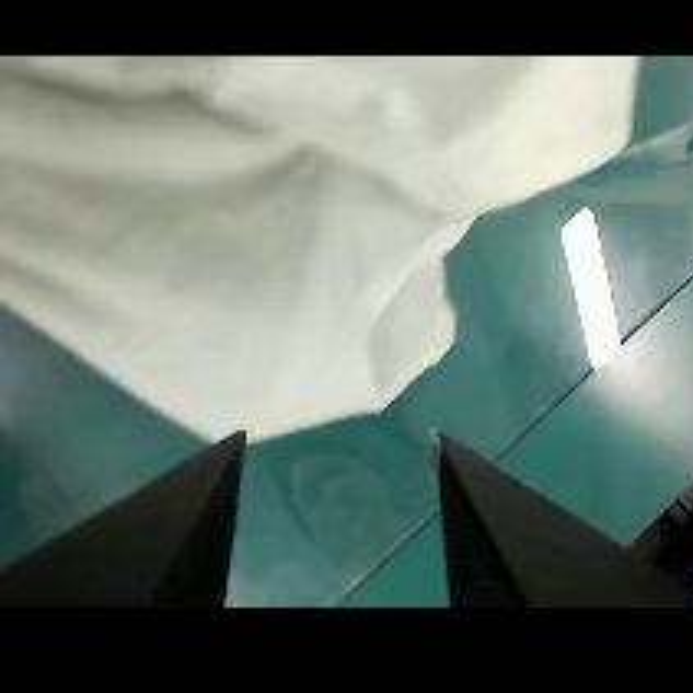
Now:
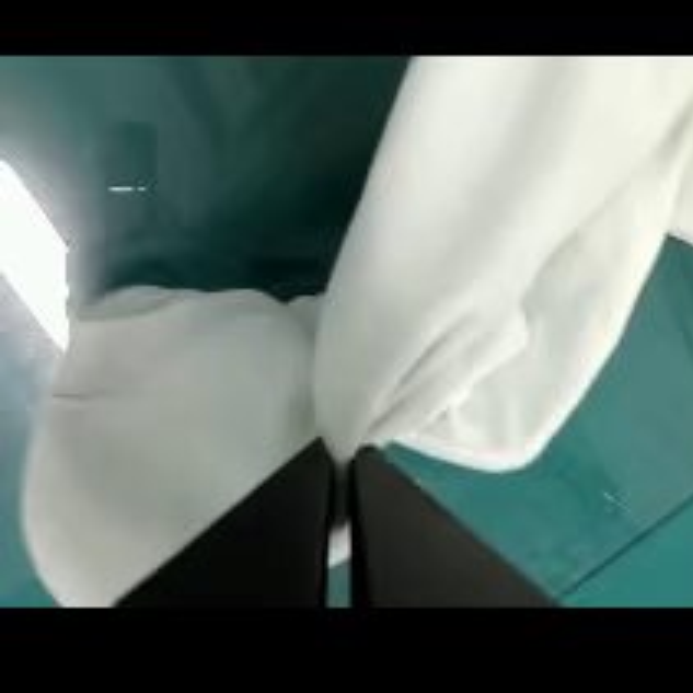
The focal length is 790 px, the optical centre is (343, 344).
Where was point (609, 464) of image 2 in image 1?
[420, 450]
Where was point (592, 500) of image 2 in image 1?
[404, 487]
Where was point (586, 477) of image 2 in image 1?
[398, 466]
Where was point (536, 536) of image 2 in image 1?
[350, 531]
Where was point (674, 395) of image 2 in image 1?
[482, 374]
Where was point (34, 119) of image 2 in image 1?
out of view
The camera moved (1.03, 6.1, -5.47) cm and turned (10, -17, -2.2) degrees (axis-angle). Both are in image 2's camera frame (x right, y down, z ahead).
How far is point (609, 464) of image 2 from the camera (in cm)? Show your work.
Match in image 1: (420, 450)
Lens distortion: small
With the camera's turn undone = (420, 450) rotated by (-10, 17, 2.2) degrees = (673, 619)
Disparity in y = 619 − 464 = 155 px
Pixels from centre = 619 − 344 = 275 px
Depth = (focal length × move down − pixels from centre × move ahead) ÷ disparity = (790 × 6.1 − 275 × (-5.47)) ÷ 155 = (4819 − (-1504.25)) ÷ 155 = 6323.25 ÷ 155 = 40.8 cm
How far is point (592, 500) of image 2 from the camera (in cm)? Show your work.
Match in image 1: (404, 487)
Lens distortion: small
With the camera's turn undone = (404, 487) rotated by (-10, 17, 2.2) degrees = (654, 660)
Disparity in y = 660 − 500 = 160 px
Pixels from centre = 660 − 344 = 316 px
Depth = (focal length × move down − pixels from centre × move ahead) ÷ disparity = (790 × 6.1 − 316 × (-5.47)) ÷ 160 = (4819 − (-1728.52)) ÷ 160 = 6547.52 ÷ 160 = 40.9 cm
